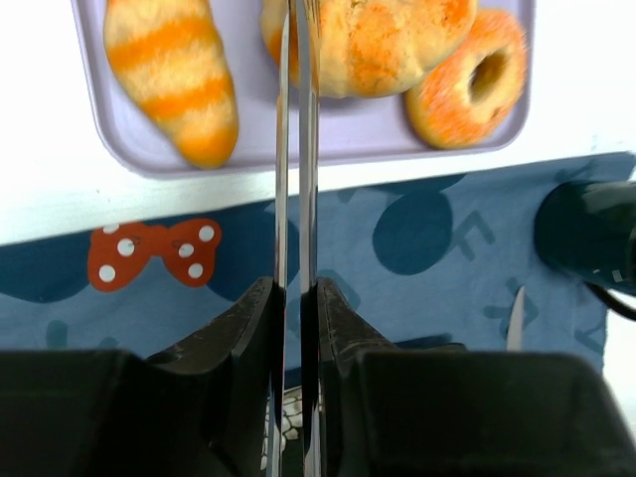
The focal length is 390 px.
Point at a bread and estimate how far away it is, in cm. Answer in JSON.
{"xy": [164, 45], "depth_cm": 19.4}
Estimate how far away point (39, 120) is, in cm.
21.6
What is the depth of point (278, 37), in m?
0.195
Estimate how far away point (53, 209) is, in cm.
22.6
